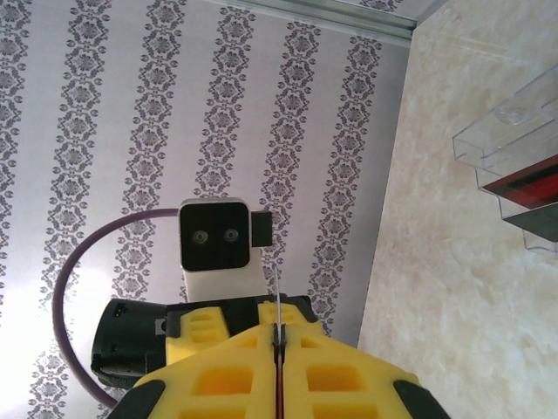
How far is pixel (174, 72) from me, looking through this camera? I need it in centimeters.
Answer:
About 66 cm from the camera.
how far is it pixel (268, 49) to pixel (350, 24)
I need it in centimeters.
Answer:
Around 17 cm.
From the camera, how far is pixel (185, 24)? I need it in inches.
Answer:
It's 26 in away.
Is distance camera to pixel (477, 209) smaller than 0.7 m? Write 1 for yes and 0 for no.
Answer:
1
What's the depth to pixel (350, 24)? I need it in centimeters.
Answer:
It's roughly 68 cm from the lens.
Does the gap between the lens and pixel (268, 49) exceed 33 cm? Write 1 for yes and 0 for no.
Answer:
1
